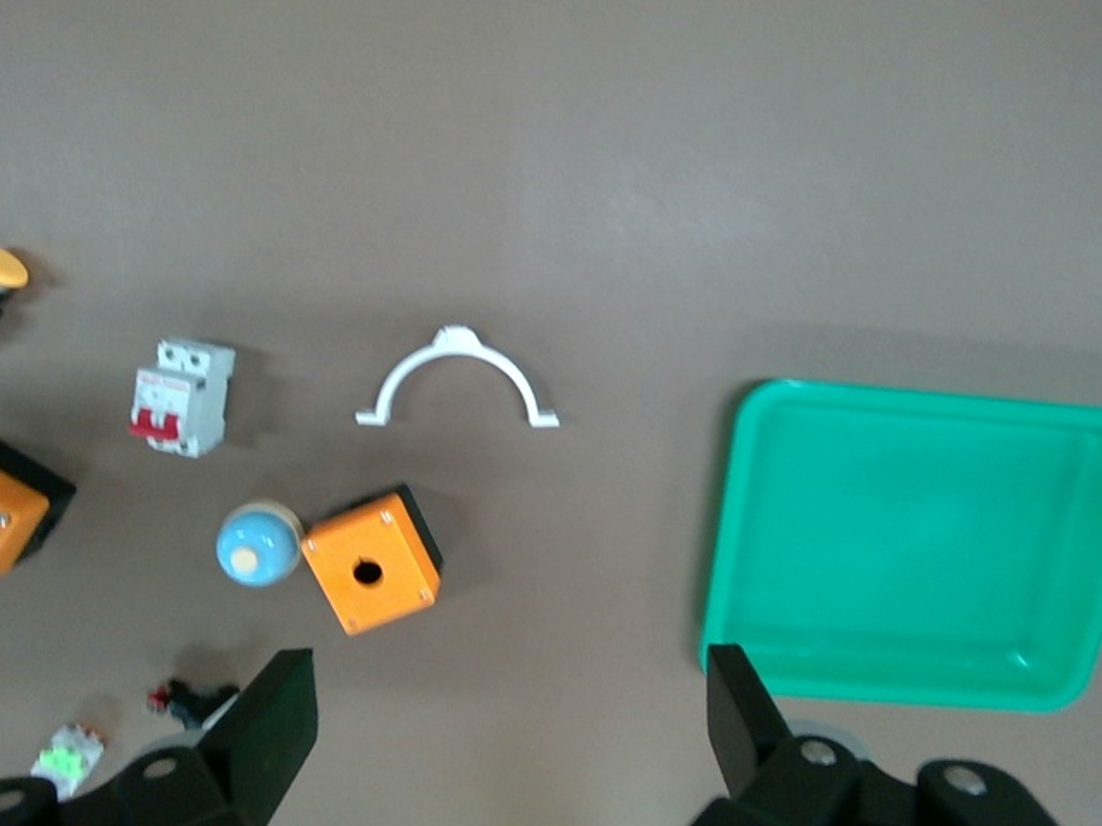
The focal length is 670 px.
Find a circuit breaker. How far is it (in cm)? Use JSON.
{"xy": [178, 413], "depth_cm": 45.0}
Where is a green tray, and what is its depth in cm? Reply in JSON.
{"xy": [908, 549], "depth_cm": 55.4}
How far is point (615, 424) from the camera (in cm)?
52.6
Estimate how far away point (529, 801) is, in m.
0.604
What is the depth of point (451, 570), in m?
0.550
